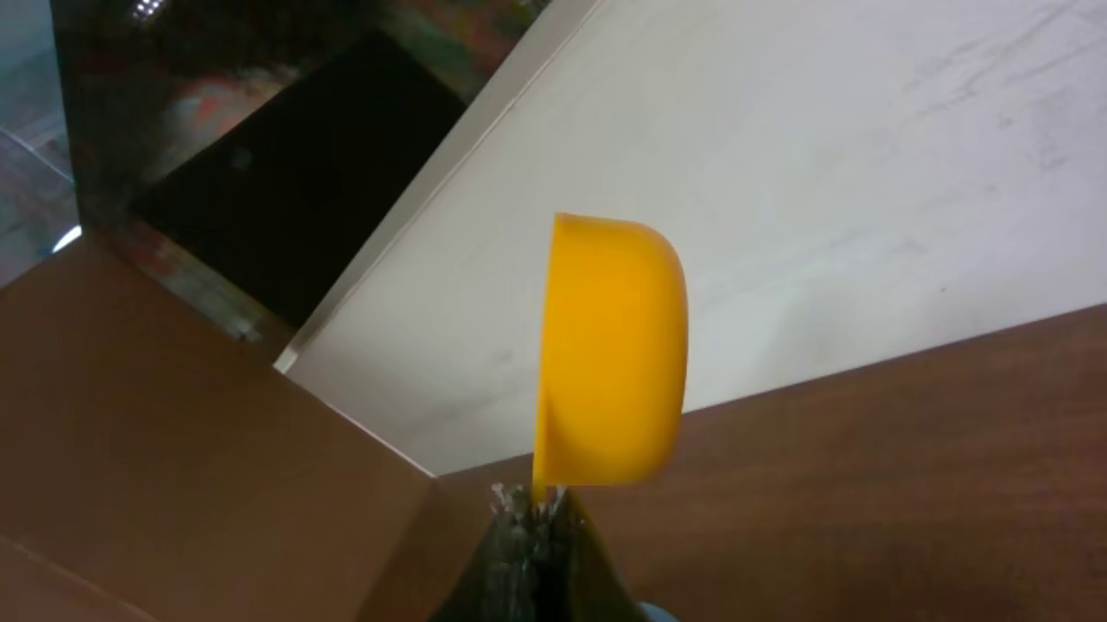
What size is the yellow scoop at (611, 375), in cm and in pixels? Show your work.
Real size ~ 5.0 cm
Endpoints: (604, 484), (623, 222)
Apparent size = sqrt((623 - 604)**2 + (484 - 222)**2) = 263 px
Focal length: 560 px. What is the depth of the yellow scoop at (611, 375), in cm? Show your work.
Depth = focal length * real size / apparent size = 560 * 5.0 / 263 = 10.6 cm
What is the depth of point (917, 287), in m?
0.411
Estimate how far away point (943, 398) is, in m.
0.406
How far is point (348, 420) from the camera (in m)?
1.081
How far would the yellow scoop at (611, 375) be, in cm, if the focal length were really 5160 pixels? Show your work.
Depth = focal length * real size / apparent size = 5160 * 5.0 / 263 = 98.1 cm
